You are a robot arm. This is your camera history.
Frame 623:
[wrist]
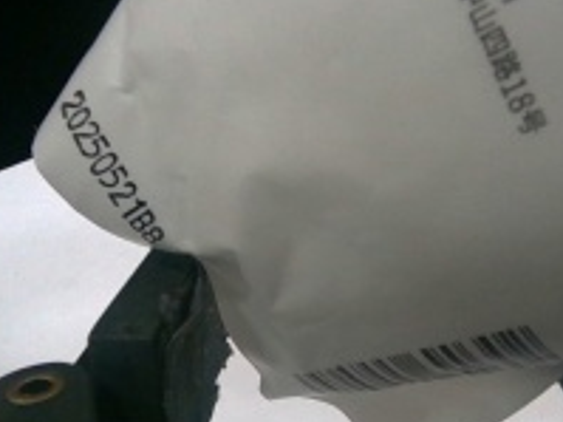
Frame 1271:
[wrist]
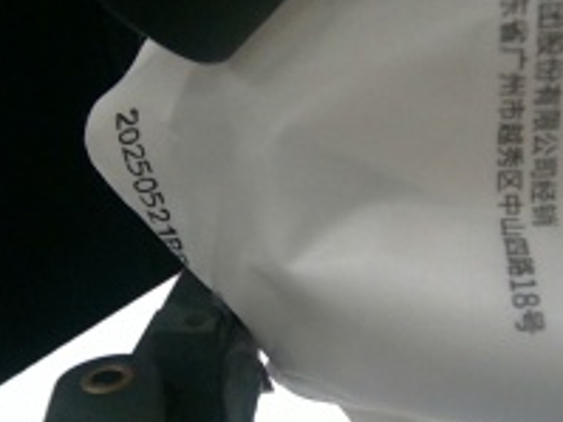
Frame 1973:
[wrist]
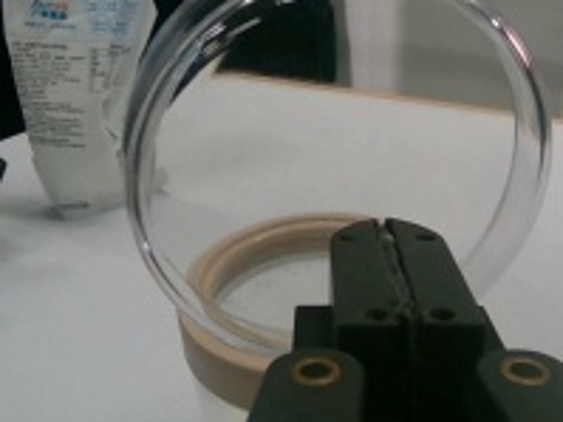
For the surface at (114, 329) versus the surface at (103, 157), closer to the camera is the surface at (114, 329).
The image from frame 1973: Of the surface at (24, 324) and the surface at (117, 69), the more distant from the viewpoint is the surface at (117, 69).
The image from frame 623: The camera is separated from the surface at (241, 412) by 18.6 cm.
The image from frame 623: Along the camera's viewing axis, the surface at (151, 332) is 7.3 cm out.
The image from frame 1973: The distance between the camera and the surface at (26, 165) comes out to 51.7 cm.
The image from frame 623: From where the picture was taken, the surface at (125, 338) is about 7.3 cm away.
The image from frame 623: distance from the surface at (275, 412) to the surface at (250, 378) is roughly 1.8 cm
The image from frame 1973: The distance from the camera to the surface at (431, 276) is 9.3 cm.
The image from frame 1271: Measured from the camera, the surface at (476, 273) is 6.2 cm away.
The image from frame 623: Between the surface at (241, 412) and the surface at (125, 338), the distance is 12.2 cm.
